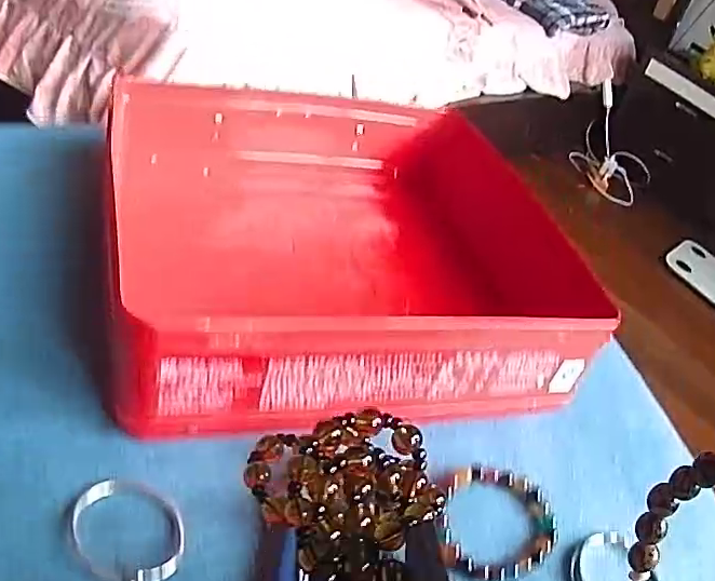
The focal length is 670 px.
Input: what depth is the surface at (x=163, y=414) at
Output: 10.3in
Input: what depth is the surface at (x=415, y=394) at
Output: 11.9in
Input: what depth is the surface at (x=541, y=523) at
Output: 11.5in
